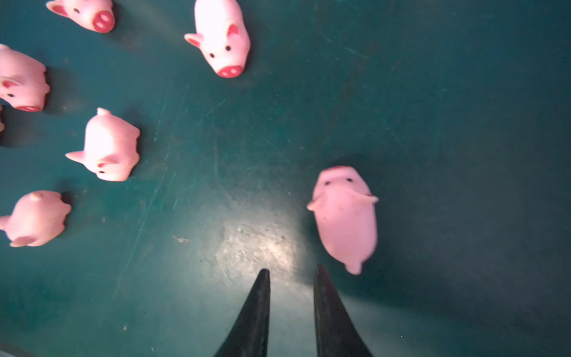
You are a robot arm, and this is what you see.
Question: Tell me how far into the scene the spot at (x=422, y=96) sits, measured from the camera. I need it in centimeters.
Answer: about 11.3 cm

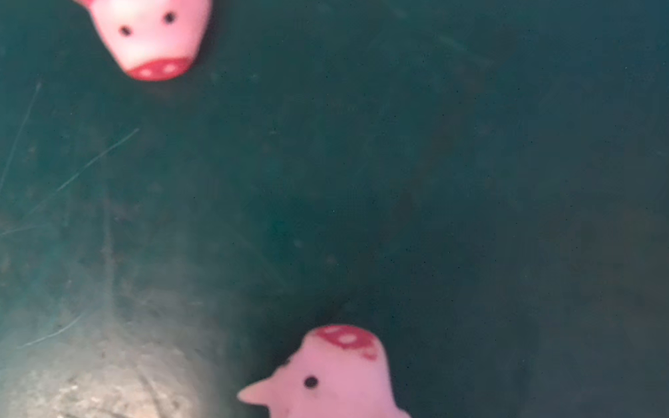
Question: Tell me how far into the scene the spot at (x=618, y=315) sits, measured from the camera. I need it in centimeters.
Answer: about 13.3 cm

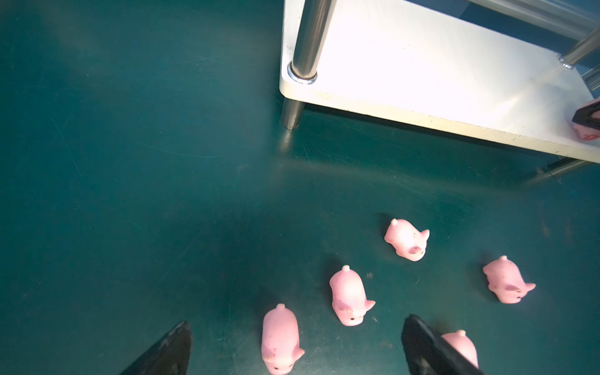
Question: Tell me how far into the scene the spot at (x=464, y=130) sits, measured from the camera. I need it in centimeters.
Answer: about 24.4 cm

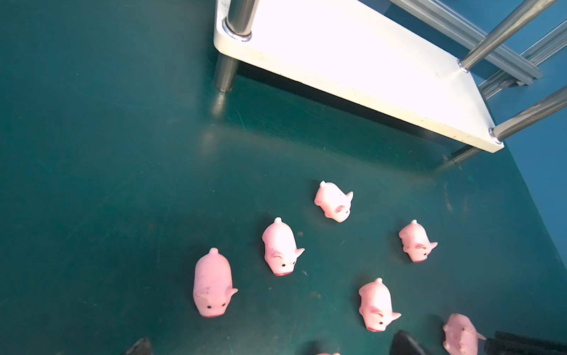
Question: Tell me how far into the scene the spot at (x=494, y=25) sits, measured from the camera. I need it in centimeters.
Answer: about 60.3 cm

